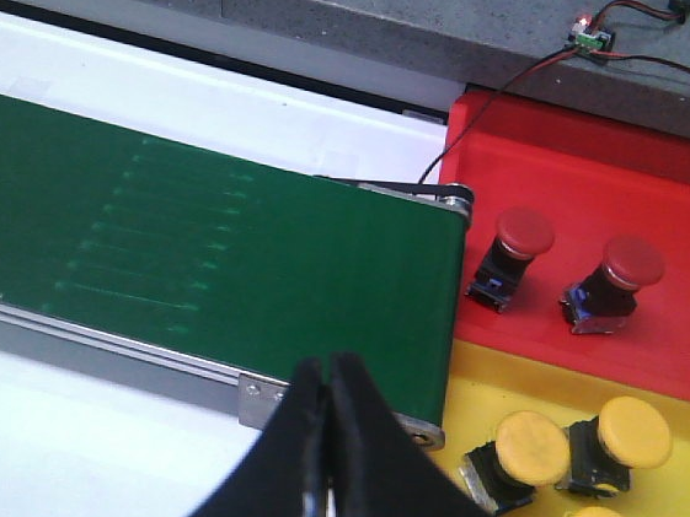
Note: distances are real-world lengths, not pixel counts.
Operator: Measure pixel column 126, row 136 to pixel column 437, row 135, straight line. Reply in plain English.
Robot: Pixel column 437, row 135 lies at a distance from pixel column 126, row 136 of about 27.5 centimetres.
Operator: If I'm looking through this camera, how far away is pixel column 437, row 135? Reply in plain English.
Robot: From where the picture was taken, pixel column 437, row 135 is about 54.9 centimetres away.
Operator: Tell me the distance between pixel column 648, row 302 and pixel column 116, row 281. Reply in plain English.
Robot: The actual distance between pixel column 648, row 302 and pixel column 116, row 281 is close to 38.1 centimetres.
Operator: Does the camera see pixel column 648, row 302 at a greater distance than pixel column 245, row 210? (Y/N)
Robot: Y
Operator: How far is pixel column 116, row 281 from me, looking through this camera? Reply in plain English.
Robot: The distance between the camera and pixel column 116, row 281 comes out to 34.1 centimetres.
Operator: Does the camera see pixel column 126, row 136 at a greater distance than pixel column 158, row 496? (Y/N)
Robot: Y
